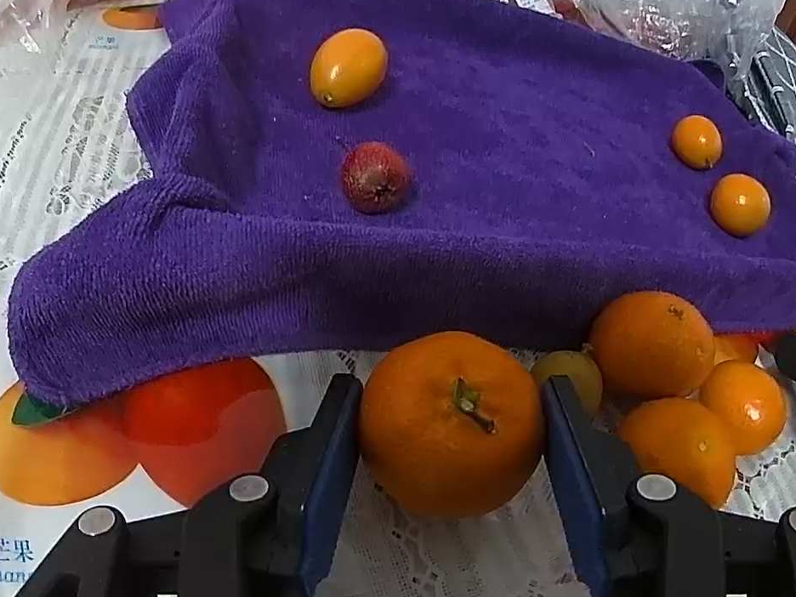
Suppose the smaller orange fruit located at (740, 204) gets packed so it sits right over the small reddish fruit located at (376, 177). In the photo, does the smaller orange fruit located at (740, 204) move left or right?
left
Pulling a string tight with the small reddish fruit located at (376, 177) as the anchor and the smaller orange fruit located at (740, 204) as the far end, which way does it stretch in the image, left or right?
right
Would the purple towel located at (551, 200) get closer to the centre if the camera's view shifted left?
no
